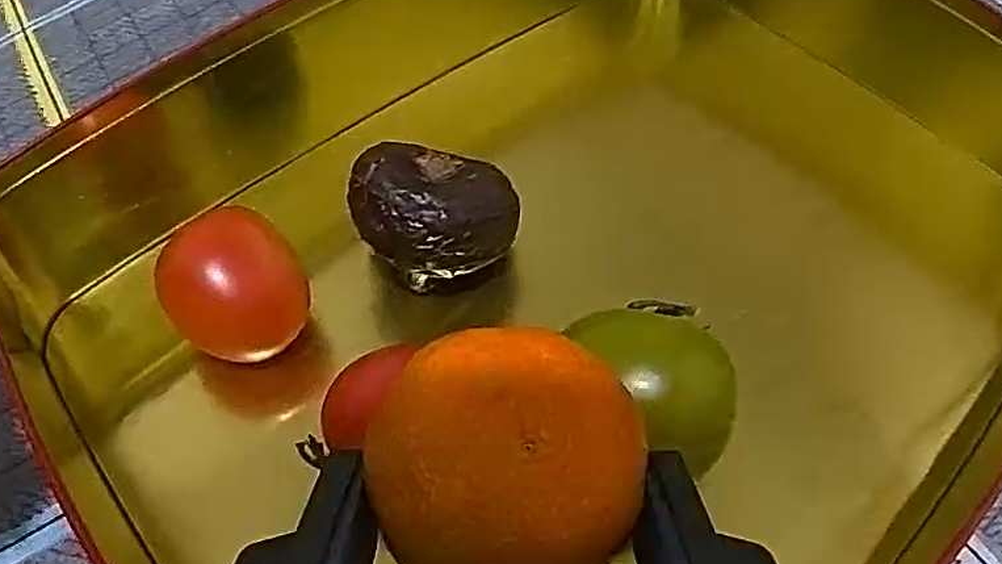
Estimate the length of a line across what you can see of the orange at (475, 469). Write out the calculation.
Actual size: about 3.7 cm
Edge pixels: (364, 469), (644, 469)
Size in pixels = 644 - 364 = 280 px
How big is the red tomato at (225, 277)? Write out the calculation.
Actual size: about 3.4 cm
Edge pixels: (183, 226), (285, 348)
Size in pixels = sqrt((285 - 183)^2 + (348 - 226)^2) = 159 px
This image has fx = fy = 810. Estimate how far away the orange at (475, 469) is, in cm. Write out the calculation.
Distance = focal length * actual size / size in pixels = 810 * 3.7 / 280 = 10.7 cm
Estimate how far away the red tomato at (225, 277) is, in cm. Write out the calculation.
Distance = focal length * actual size / size in pixels = 810 * 3.4 / 159 = 17.3 cm
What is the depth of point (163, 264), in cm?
16.2
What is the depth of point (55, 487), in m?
0.104
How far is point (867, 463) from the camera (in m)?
0.158
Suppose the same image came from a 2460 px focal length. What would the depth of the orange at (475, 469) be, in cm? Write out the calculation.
Distance = focal length * actual size / size in pixels = 2460 * 3.7 / 280 = 32.5 cm
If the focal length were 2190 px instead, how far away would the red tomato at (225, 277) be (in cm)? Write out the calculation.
Distance = focal length * actual size / size in pixels = 2190 * 3.4 / 159 = 46.8 cm
